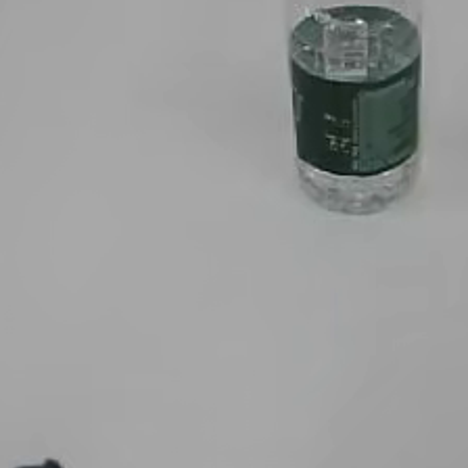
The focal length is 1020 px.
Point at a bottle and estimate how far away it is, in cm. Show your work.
Location: (356, 7)
Opposite edges: (289, 19), (418, 13)
Size in the image = sqrt((418 - 289)**2 + (19 - 13)**2) = 129 px
Actual size ~ 5.6 cm
Depth = focal length * actual size / size in the image = 1020 * 5.6 / 129 = 44.3 cm
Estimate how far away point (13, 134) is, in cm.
54.3
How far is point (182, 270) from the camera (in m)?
0.475
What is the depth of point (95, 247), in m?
0.487
